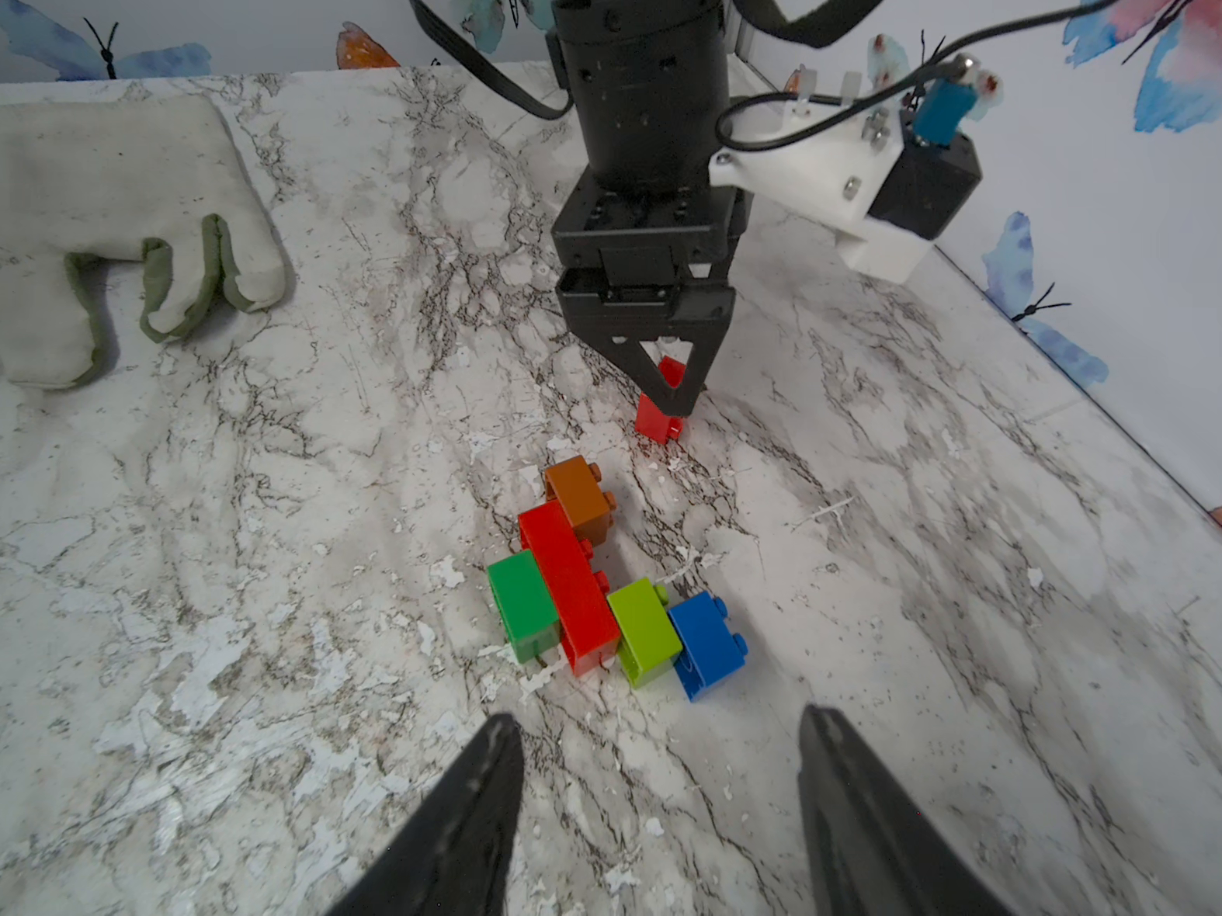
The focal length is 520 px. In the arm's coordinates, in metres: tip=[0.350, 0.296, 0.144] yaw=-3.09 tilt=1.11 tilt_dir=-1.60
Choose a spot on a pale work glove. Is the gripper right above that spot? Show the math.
Pale work glove: at (102, 227)
Where the gripper would land: (597, 808)
Offset right in the image ≈ -0.313 m
Offset up in the image ≈ 0.262 m
Image right, in the arm's axes = (cos(yaw), sin(yaw)) = (cos(-3.09), sin(-3.09)) = (-0.999, -0.052)
Image up, in the arm's axes = (-sin(yaw), cos(yaw)) = (0.052, -0.999)
Move = offset right · image right + offset up · image up = -0.313 · (-0.999, -0.052) + 0.262 · (0.052, -0.999) = (0.326, -0.245) m
Goal = tip + move = (0.350, 0.296) + (0.326, -0.245) = (0.676, 0.051) m
Distance to move = √(0.326² + (-0.245)²) = 0.408 m
Lined up (within 0.02 m)? 0.408 ≥ 0.02, so no
